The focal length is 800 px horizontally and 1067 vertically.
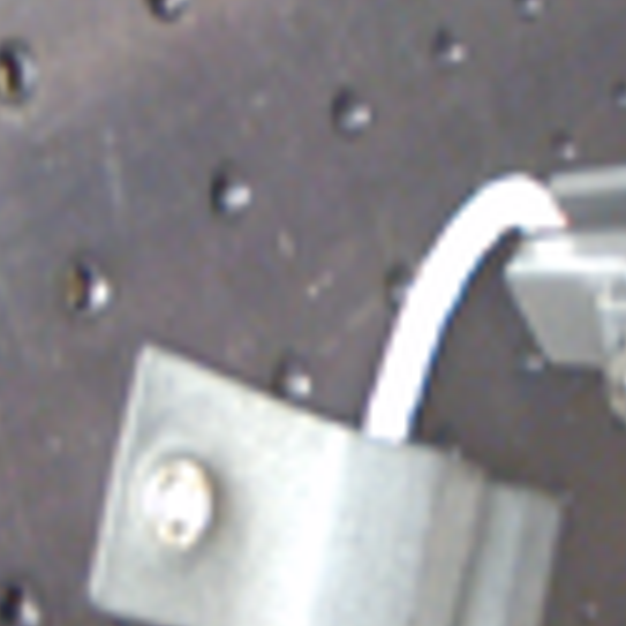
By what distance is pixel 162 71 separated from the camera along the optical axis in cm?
10.8

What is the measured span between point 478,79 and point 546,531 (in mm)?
63

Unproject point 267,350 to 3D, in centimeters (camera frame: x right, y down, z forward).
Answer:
(-0.7, 0.4, 11.9)

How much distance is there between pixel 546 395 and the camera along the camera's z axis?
6.05 inches

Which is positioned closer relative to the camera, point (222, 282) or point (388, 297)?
point (222, 282)

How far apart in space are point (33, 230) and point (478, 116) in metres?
0.081

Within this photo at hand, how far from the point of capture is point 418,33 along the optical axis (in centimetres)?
13.3

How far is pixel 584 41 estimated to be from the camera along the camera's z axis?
158 mm

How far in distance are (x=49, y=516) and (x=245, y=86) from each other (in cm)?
5.4

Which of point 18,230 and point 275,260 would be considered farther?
point 275,260

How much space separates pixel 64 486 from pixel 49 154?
0.033 metres

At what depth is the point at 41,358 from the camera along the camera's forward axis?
100 millimetres

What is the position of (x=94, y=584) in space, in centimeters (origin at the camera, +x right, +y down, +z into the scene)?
(-3.0, 2.8, 10.3)

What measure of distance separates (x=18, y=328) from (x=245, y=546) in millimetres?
40

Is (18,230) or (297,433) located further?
(297,433)

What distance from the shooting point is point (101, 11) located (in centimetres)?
10.3

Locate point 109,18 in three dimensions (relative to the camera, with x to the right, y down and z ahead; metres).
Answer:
(-0.028, -0.030, 0.103)

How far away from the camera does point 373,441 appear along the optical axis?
115 mm

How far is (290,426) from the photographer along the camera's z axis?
0.118 m

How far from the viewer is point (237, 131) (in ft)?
0.378
